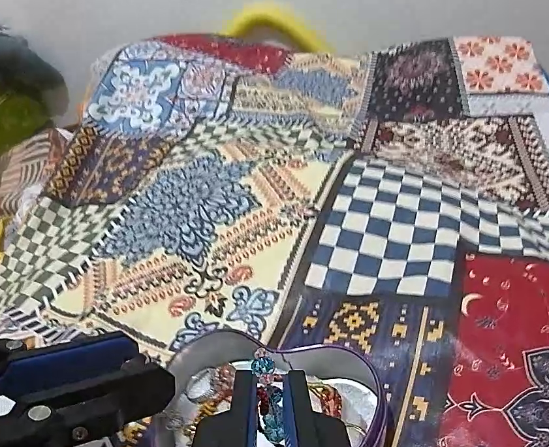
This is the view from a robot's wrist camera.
How much distance separates the camera from the point at (455, 399)? Report lengths in millimeters. Return JSON.
Answer:
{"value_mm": 154}
How much distance separates the camera from the point at (448, 12)? Report lengths in millimeters. Return JSON.
Answer:
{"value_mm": 1085}
How much distance separates the camera from the point at (318, 19)? Report lengths in millimeters. Return JSON.
Answer:
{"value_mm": 1207}
